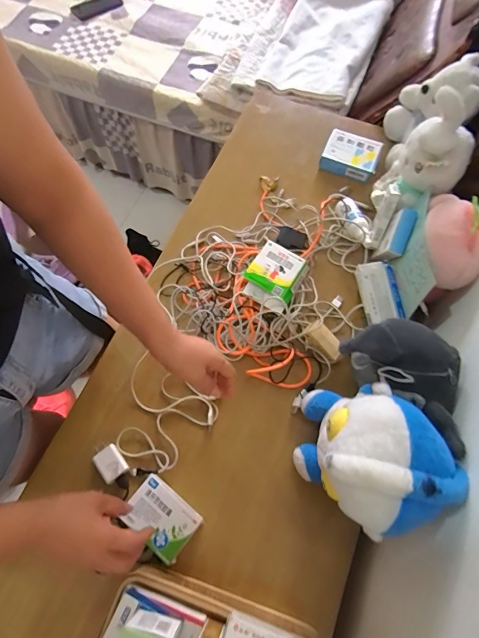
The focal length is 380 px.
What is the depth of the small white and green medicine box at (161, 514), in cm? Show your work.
Opposite edges: (133, 494), (186, 543)
Actual size ≈ 10.5 cm
Apparent size = √((186 - 133)² + (543 - 494)²) = 72 px
Depth = focal length × actual size / apparent size = 380 × 10.5 / 72 = 55.4 cm
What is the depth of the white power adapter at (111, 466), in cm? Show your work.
Opposite edges: (100, 450), (119, 477)
Actual size ≈ 5.2 cm
Apparent size = √((119 - 100)² + (477 - 450)²) = 33 px
Depth = focal length × actual size / apparent size = 380 × 5.2 / 33 = 59.9 cm
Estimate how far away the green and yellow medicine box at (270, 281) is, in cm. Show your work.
Opposite edges: (288, 249), (258, 302)
Actual size ≈ 11.1 cm
Apparent size = √((288 - 258)² + (302 - 249)²) = 61 px
Depth = focal length × actual size / apparent size = 380 × 11.1 / 61 = 69.1 cm
